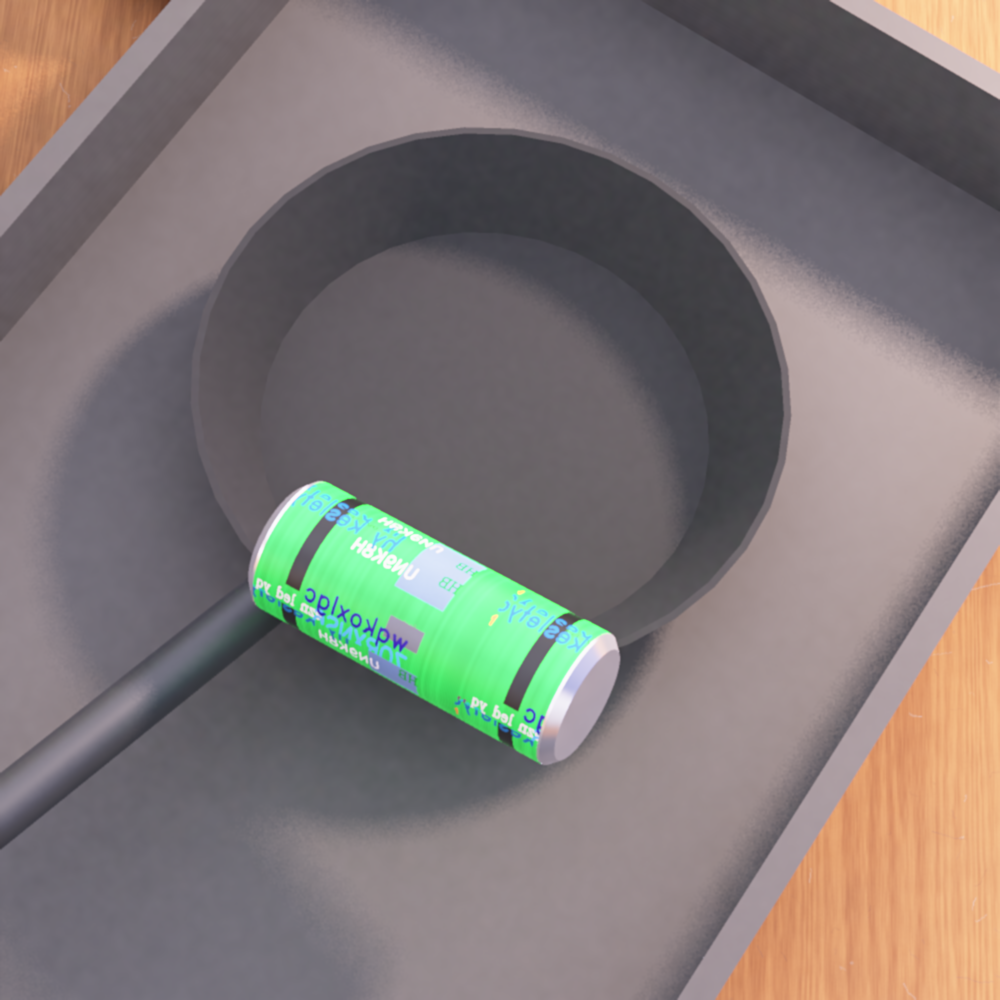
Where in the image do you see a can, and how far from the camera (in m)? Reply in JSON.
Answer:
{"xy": [434, 621], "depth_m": 0.932}

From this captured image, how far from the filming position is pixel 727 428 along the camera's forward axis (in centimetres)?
107.5

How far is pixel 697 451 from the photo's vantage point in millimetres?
1081

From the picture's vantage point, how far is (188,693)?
978mm

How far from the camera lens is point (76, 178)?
1055 millimetres

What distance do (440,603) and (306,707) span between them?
0.387 feet

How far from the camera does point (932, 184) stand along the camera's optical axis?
1147 mm

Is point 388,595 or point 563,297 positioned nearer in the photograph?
point 388,595

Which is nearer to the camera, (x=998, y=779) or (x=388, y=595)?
(x=388, y=595)

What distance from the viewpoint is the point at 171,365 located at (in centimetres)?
108.3

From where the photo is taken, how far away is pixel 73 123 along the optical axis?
1.042m

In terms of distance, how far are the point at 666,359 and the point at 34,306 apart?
0.265m

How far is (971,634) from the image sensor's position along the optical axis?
106.6 cm

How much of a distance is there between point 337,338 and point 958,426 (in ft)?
0.865

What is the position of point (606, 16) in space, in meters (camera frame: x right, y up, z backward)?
(0.048, 0.216, -1.168)

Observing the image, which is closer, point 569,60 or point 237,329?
point 237,329

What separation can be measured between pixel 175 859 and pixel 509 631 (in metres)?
0.173

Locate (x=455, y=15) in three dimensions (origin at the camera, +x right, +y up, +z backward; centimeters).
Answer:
(-2.0, 21.6, -116.2)
